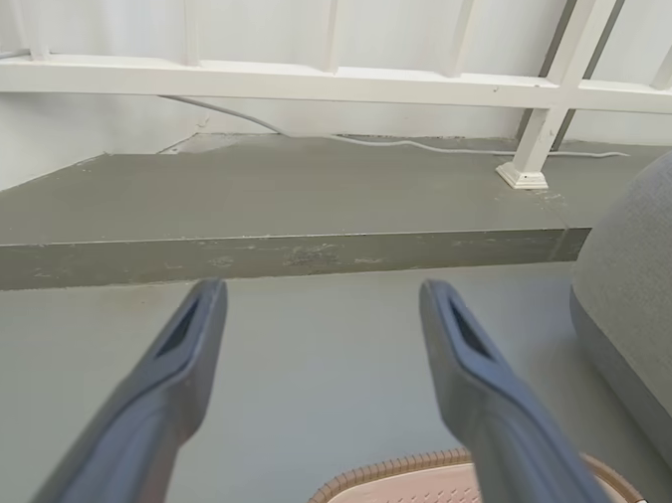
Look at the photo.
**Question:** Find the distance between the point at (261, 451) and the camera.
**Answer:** Approximately 470mm.

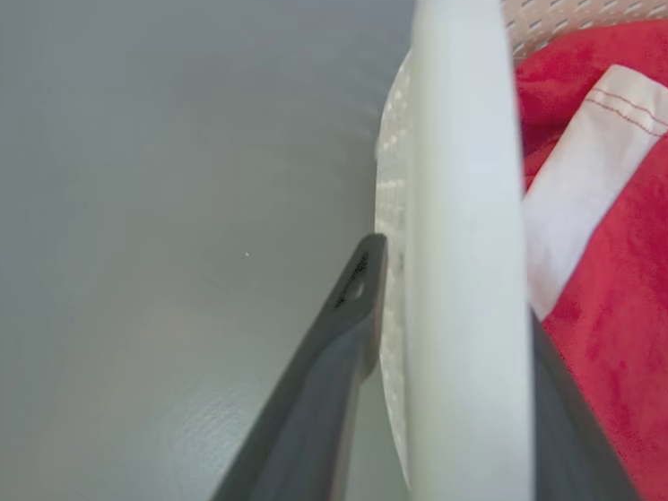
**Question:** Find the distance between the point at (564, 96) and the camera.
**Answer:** Approximately 146mm.

